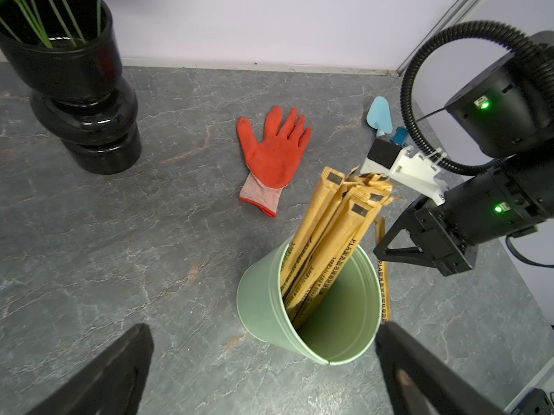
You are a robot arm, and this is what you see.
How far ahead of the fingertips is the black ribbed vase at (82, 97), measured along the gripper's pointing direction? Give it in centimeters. Only counting the approach direction, the black ribbed vase at (82, 97) is forward of the fingertip plane by 18.0 centimeters.
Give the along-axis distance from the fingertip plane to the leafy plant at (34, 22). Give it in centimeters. Along the tool axis, the leafy plant at (34, 22) sits beyond the tool tip by 17.8 centimeters.
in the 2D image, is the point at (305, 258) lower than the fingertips No.
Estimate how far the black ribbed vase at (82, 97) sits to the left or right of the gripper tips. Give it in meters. For the fingers to line up with the black ribbed vase at (82, 97), the hand should shift 0.169 meters left.
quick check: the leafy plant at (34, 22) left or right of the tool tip To grasp the leafy plant at (34, 22), the jaws have to slide left.
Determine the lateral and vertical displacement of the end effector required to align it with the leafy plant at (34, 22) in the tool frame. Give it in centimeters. Aligning the claw with the leafy plant at (34, 22) in the end effector's frame takes 19.0 centimeters left and 12.8 centimeters up.
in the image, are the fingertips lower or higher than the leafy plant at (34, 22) In the image, the fingertips appear lower than the leafy plant at (34, 22).
